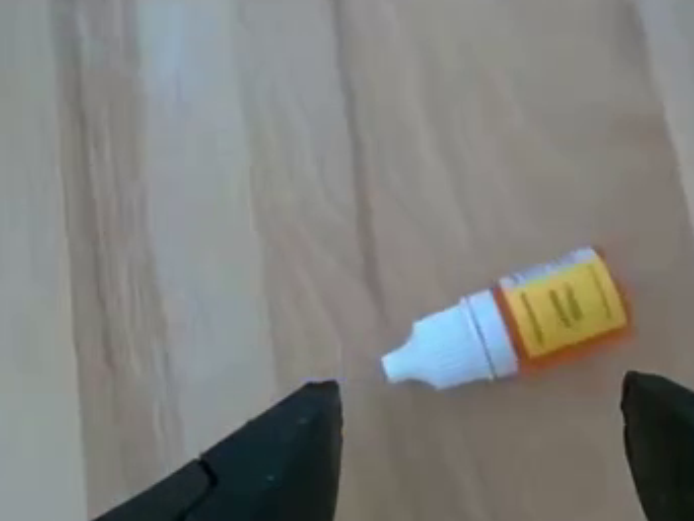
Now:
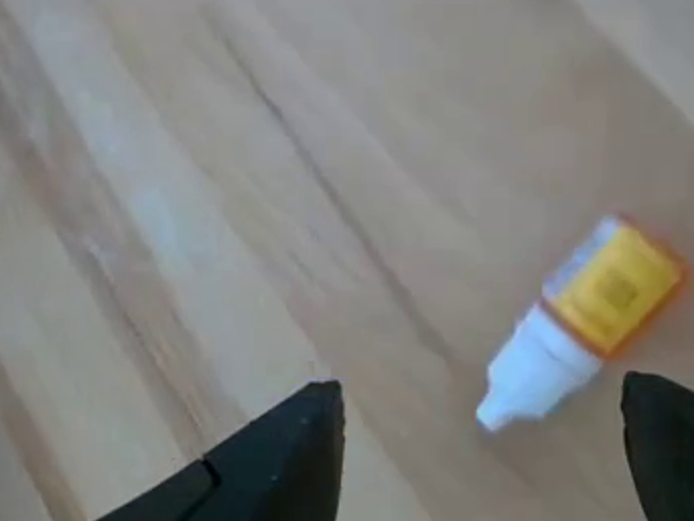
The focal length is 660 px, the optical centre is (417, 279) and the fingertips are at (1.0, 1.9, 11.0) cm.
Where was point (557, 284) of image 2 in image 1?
[516, 280]
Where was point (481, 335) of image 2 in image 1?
[420, 295]
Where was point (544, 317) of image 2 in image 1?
[491, 302]
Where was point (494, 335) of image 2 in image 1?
[433, 299]
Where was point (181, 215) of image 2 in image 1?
[191, 44]
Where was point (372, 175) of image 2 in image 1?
[395, 108]
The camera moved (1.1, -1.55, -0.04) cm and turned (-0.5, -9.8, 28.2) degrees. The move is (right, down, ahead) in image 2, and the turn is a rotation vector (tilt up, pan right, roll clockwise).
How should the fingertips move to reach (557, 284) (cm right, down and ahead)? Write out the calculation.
In image 1: (516, 280)
Lens distortion: small
Without the rotation = (516, 280) rotated by (0.5, 9.8, -28.2) degrees = (618, 198)
Disparity in y = 198 - 284 = -86 px
Pixels from centre = 198 - 279 = -81 px
Depth = (focal length * move down - pixels from centre * move ahead) / disparity = (660 * (-1.55) - (-81) * (-0.04)) / (-86) = (-1023 - 3.24) / (-86) = -1026.24 / (-86) = 11.9 cm
Right of the camera = (x - centre x) * depth / focal length = (557 - 417) * 11.9 / 660 = 2.5 cm
Down from the camera = (y - centre y) * depth / focal length = (284 - 279) * 11.9 / 660 = 0.1 cm
Offset = (right, down, depth) - fingertips = (2.5, 0.1, 11.9) - (1.0, 1.9, 11.0) = (1.5, -1.8, 0.9) cm
Between the fingers? no
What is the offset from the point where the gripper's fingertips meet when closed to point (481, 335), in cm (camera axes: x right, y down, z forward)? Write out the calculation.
In image 1: (420, 295)
Lens distortion: small
Without the rotation = (420, 295) rotated by (0.5, 9.8, -28.2) degrees = (535, 259)
Disparity in y = 259 - 335 = -76 px
Pixels from centre = 259 - 279 = -20 px
Depth = (focal length * move down - pixels from centre * move ahead) / disparity = (660 * (-1.55) - (-20) * (-0.04)) / (-76) = (-1023 - 0.8) / (-76) = -1023.8 / (-76) = 13.5 cm
Right of the camera = (x - centre x) * depth / focal length = (481 - 417) * 13.5 / 660 = 1.3 cm
Down from the camera = (y - centre y) * depth / focal length = (335 - 279) * 13.5 / 660 = 1.1 cm
Offset = (right, down, depth) - fingertips = (1.3, 1.1, 13.5) - (1.0, 1.9, 11.0) = (0.3, -0.8, 2.5) cm
Between the fingers? no
